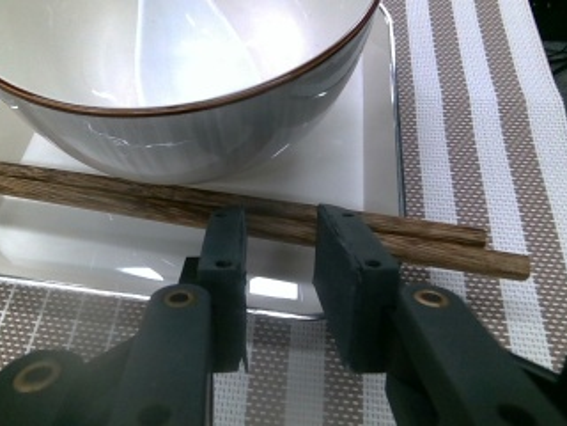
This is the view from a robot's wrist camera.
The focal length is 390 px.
Operator: How far does the camera sit from pixel column 165, row 157? [cm] Number only.
Robot: 9
Operator: Estimate the camera's range to pixel column 410, row 54. [cm] Number only.
Robot: 18
Operator: Work out how far pixel column 68, row 215 is from the camera's viewpoint. [cm] Number only.
Robot: 13
Operator: If I'm looking through this camera, how far away is the bowl at column 155, row 80? [cm] Number only.
Robot: 13
Operator: depth from camera for pixel column 0, row 268
[cm] Number only.
Robot: 12
Operator: Distance from camera to pixel column 293, row 197: does it exceed 6 centimetres? Write 1 for yes and 0 for no.
Robot: 1
